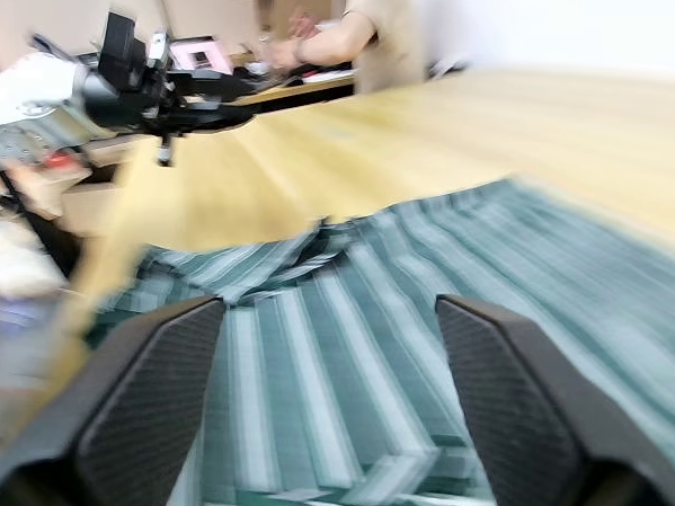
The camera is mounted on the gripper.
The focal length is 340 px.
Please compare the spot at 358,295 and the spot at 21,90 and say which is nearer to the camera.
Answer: It looks like the spot at 358,295 is nearer.
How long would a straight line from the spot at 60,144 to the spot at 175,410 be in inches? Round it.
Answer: Approximately 14 inches.
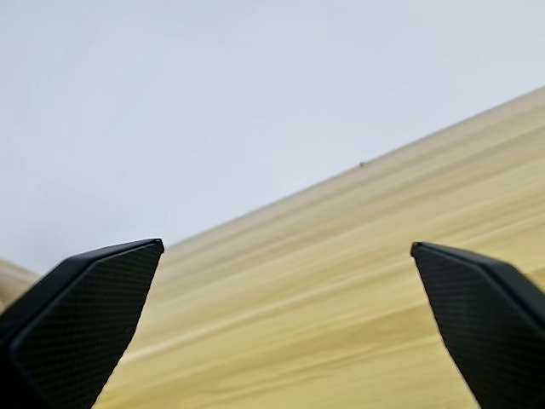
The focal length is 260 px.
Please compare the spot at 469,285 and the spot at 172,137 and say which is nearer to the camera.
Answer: It looks like the spot at 469,285 is nearer.
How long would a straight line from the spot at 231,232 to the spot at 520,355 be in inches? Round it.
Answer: Approximately 23 inches.
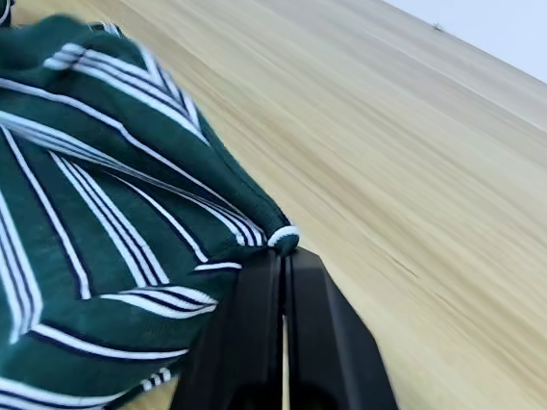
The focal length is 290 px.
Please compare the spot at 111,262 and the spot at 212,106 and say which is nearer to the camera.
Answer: It looks like the spot at 111,262 is nearer.
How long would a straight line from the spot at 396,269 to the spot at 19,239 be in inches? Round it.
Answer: Approximately 7 inches.
